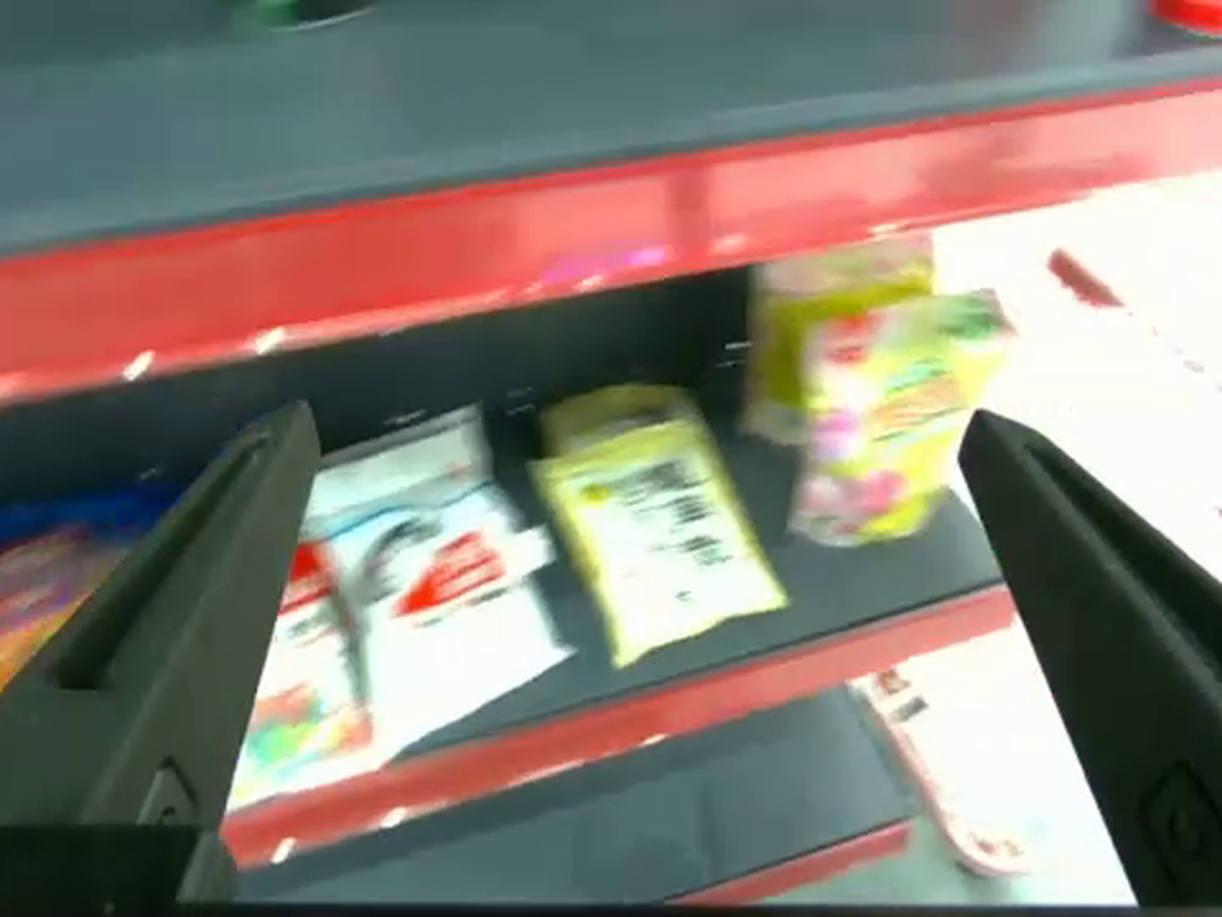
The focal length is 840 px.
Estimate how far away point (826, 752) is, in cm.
94.5
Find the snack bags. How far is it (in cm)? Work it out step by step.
Pixel: (658, 523)
Edge pixels: (565, 550), (729, 479)
Size in the image = √((729 - 565)² + (550 - 479)²) = 179 px
Real size ≈ 14.5 cm
Distance = focal length × real size / size in the image = 840 × 14.5 / 179 = 68.0 cm
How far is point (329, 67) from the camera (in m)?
0.314
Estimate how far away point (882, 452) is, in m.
0.606
